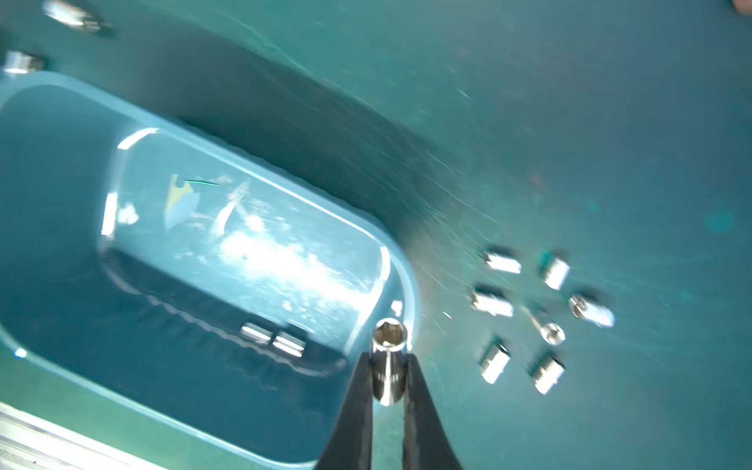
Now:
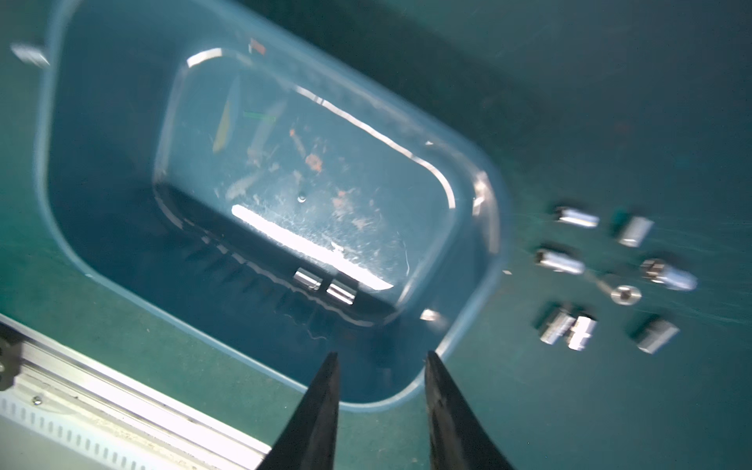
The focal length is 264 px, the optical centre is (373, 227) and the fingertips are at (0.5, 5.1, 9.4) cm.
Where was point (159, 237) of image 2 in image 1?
[105, 302]
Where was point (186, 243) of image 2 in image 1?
[134, 306]
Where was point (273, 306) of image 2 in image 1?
[224, 360]
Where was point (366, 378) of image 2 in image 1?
[311, 433]
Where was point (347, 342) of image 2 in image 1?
[298, 393]
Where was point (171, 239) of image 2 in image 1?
[119, 302]
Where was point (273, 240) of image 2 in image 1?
[222, 297]
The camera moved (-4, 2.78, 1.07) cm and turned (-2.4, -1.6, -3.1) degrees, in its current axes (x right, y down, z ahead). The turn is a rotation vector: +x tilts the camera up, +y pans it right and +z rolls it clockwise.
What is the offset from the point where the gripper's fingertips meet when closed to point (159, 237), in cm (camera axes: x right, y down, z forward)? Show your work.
Match in image 1: (105, 302)
Lens distortion: small
With the camera's turn undone = (105, 302) rotated by (2.4, 1.6, 3.1) degrees = (119, 275)
Parallax in x = 119 - 159 = -40 px
Pixels from centre = 119 - 373 = -254 px
Depth = (focal length * move right - pixels from centre * move ahead) / parallax = (264 * (-4) - (-254) * 1.07) / (-40) = (-1056 - (-271.78)) / (-40) = -784.22 / (-40) = 19.6 cm
Right of the camera = (x - centre x) * depth / focal length = (159 - 373) * 19.6 / 264 = -15.9 cm
Down from the camera = (y - centre y) * depth / focal length = (237 - 227) * 19.6 / 264 = 0.7 cm
Offset = (right, down, depth) - fingertips = (-15.9, 0.7, 19.6) - (0.5, 5.1, 9.4) = (-16.4, -4.4, 10.2) cm
Would the fingertips close on that exact spot? no
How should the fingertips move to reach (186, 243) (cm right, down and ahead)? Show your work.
Match in image 1: (134, 306)
Lens distortion: small
With the camera's turn undone = (134, 306) rotated by (2.4, 1.6, 3.1) degrees = (146, 280)
Parallax in x = 146 - 186 = -40 px
Pixels from centre = 146 - 373 = -227 px
Depth = (focal length * move right - pixels from centre * move ahead) / parallax = (264 * (-4) - (-227) * 1.07) / (-40) = (-1056 - (-242.89)) / (-40) = -813.11 / (-40) = 20.3 cm
Right of the camera = (x - centre x) * depth / focal length = (186 - 373) * 20.3 / 264 = -14.4 cm
Down from the camera = (y - centre y) * depth / focal length = (243 - 227) * 20.3 / 264 = 1.2 cm
Offset = (right, down, depth) - fingertips = (-14.4, 1.2, 20.3) - (0.5, 5.1, 9.4) = (-14.9, -3.9, 10.9) cm
Would the fingertips close on that exact spot? no
